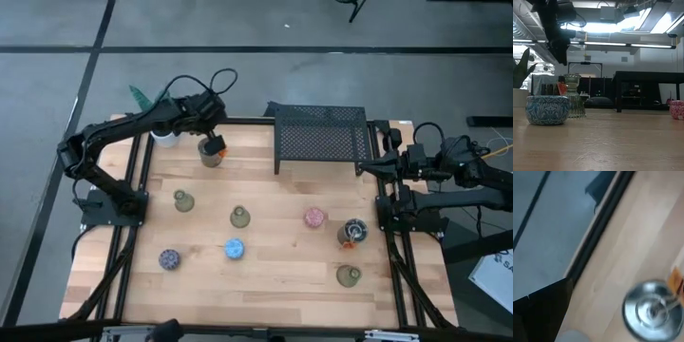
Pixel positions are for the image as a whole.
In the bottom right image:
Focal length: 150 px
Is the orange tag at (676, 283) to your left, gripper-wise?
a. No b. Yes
a
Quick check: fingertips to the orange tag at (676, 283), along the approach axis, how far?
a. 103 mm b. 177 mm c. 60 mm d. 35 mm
c
